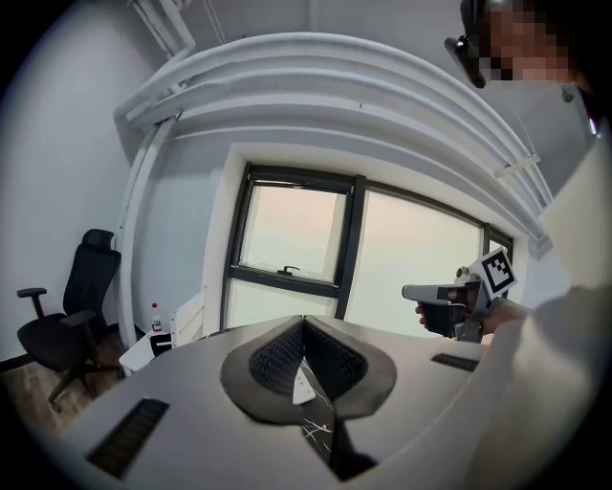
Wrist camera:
Estimate the distance between the camera and the surface at (253, 214).
A) 116 cm
B) 247 cm
=> A) 116 cm
Camera distance of the surface at (377, 180)?
A) 69 cm
B) 104 cm
=> B) 104 cm
For this image, determine the depth of the surface at (323, 185).
A) 277 cm
B) 106 cm
C) 172 cm
D) 66 cm
=> B) 106 cm
In this picture, how far from the camera is the surface at (391, 139)?
A) 41 cm
B) 147 cm
C) 77 cm
D) 279 cm
=> C) 77 cm
What's the range from the camera to the surface at (336, 316)?
A) 229 cm
B) 99 cm
C) 151 cm
=> B) 99 cm
Report the depth value at the surface at (377, 203).
A) 165 cm
B) 247 cm
C) 111 cm
=> C) 111 cm
